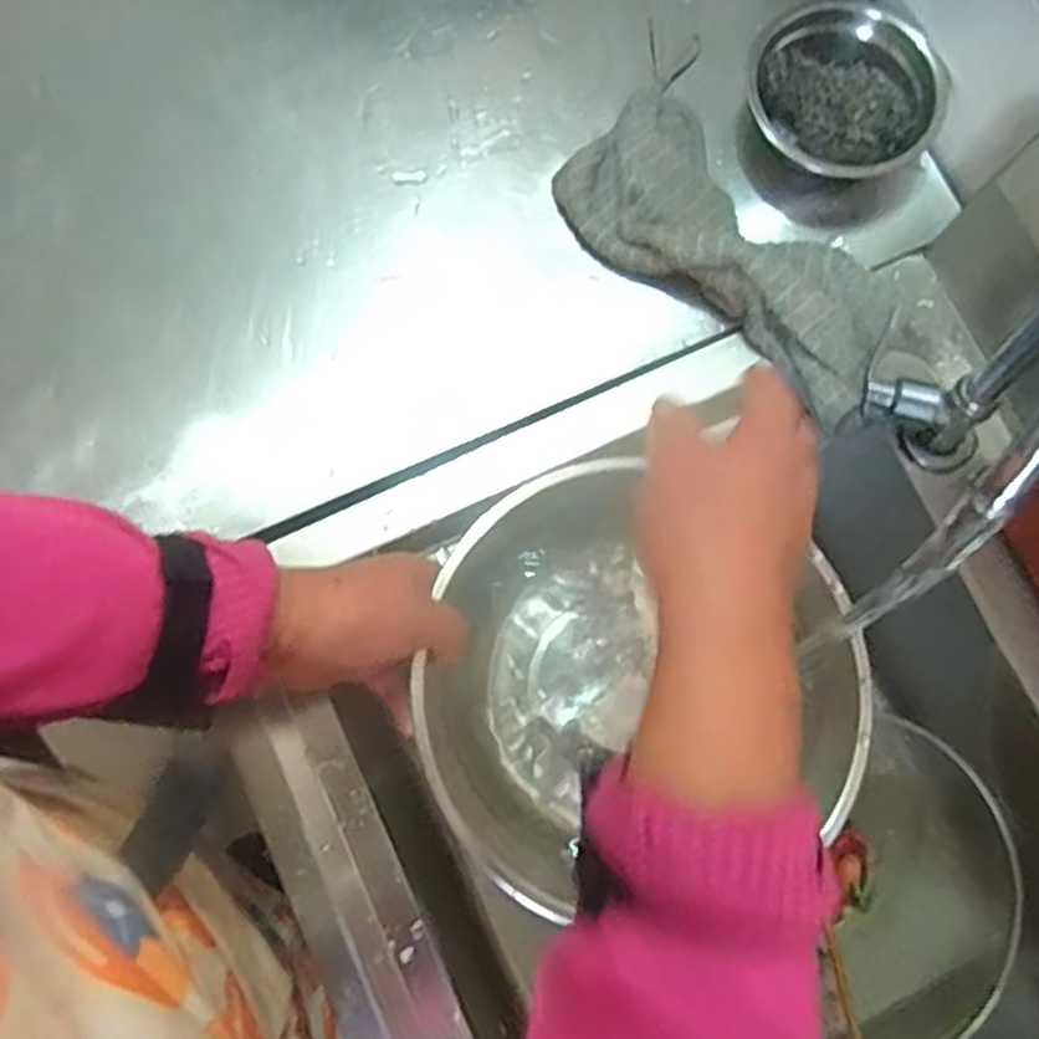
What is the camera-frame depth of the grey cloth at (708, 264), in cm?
55.9
